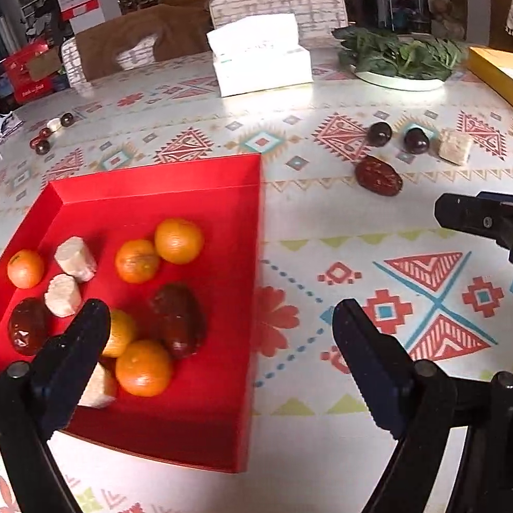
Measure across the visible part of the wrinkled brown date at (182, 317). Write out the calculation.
Real size ≈ 2.7 cm
Edge pixels: (160, 328), (200, 309)
Size in pixels = √((200 - 160)² + (328 - 309)²) = 44 px
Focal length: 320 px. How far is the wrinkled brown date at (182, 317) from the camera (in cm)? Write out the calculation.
Depth = focal length × real size / size in pixels = 320 × 2.7 / 44 = 19.6 cm
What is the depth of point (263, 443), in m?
0.141
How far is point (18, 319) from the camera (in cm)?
19.6
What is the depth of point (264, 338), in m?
0.188
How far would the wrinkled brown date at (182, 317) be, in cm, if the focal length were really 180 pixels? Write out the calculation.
Depth = focal length × real size / size in pixels = 180 × 2.7 / 44 = 11.0 cm
